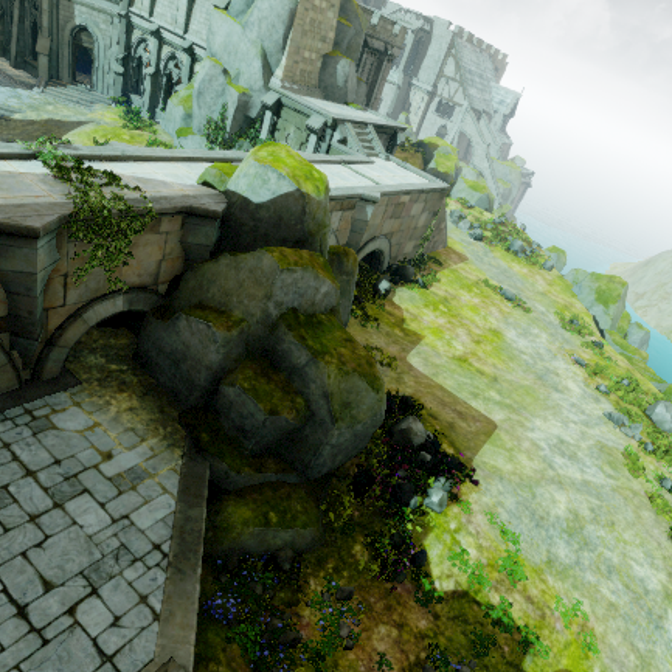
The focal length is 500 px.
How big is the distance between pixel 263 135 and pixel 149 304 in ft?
61.6

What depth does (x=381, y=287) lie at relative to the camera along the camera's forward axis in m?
25.0

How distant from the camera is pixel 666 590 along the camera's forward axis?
15129 mm

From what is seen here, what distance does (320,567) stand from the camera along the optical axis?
1298cm

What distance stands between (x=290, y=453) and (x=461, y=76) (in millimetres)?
65857

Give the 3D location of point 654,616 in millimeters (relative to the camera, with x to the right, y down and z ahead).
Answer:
(9585, 8475, 14349)

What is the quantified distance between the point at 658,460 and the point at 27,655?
22.6m

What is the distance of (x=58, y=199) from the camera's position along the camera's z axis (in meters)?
12.5

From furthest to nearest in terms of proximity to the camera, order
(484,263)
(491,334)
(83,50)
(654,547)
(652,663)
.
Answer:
1. (83,50)
2. (484,263)
3. (491,334)
4. (654,547)
5. (652,663)

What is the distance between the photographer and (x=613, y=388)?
24.8 meters

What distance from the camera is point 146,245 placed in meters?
14.1

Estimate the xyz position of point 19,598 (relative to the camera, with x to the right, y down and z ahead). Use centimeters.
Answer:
(-598, 497, 924)

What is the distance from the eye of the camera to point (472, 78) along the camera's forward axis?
68574 mm

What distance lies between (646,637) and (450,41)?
69275 millimetres

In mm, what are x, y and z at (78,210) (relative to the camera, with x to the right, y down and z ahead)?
(-5930, -2866, 11732)

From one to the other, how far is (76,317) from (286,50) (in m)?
22.2

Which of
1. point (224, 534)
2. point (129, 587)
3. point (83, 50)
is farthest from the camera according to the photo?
point (83, 50)

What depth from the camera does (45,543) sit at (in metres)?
10.2

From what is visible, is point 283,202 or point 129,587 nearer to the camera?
point 129,587

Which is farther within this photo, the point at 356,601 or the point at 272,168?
the point at 272,168

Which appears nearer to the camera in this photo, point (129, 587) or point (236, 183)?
point (129, 587)

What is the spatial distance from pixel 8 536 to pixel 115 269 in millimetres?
6927

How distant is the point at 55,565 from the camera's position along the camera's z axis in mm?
9921
